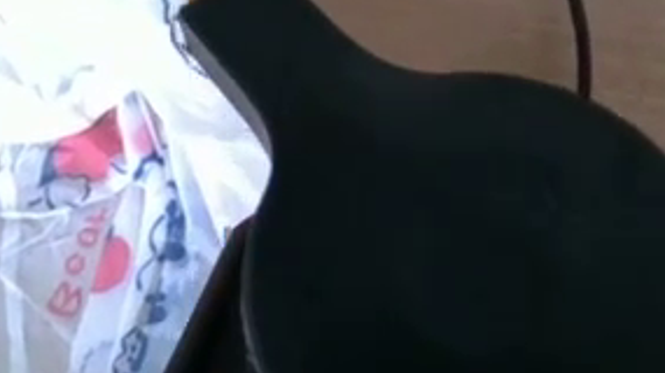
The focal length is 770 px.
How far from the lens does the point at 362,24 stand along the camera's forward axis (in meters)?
0.334

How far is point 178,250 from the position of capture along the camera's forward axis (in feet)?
1.009

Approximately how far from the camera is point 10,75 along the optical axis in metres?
0.323

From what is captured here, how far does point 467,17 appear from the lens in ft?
1.035

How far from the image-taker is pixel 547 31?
0.989 ft

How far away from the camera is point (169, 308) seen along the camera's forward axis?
302 mm
